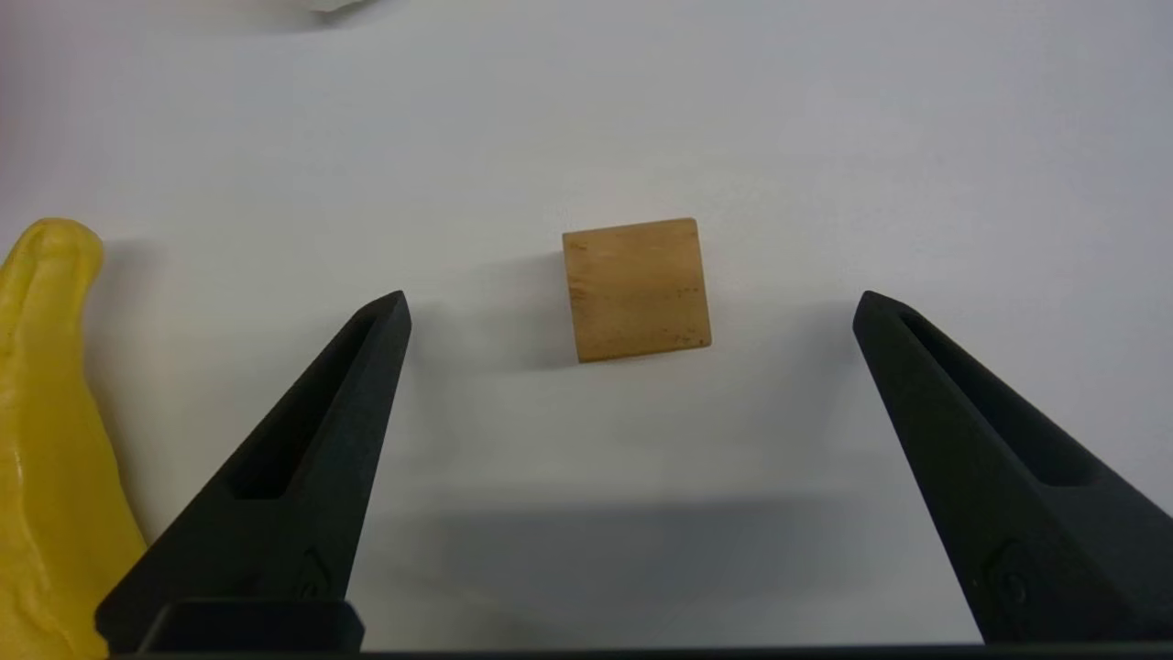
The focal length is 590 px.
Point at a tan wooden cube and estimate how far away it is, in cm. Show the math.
Location: (636, 290)
Opposite edges: (569, 299), (703, 282)
Apparent span = √((703 − 569)² + (299 − 282)²) = 135 px
True span ≈ 2.8 cm
Depth = focal length × true span / apparent span = 590 × 2.8 / 135 = 12.2 cm
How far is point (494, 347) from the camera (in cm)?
15.2
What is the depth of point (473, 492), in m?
0.15
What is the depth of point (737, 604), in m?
0.15
